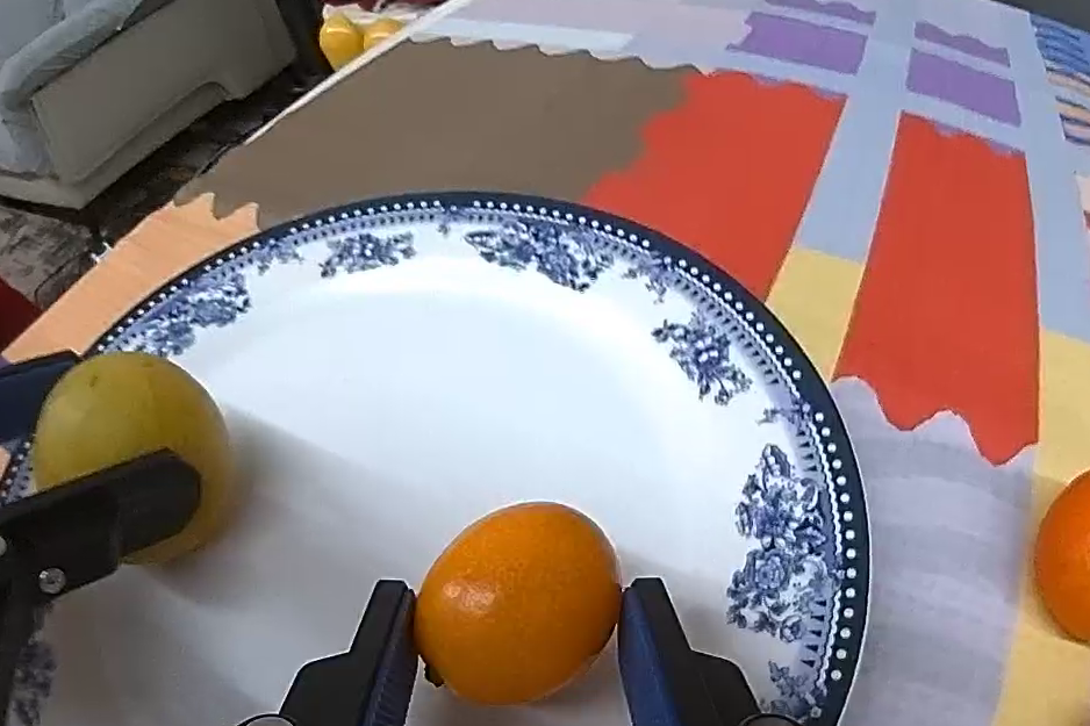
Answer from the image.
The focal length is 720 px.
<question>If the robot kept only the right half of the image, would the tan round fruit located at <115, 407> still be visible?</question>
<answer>No</answer>
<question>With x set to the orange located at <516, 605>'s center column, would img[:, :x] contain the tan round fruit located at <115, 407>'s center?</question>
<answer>Yes</answer>
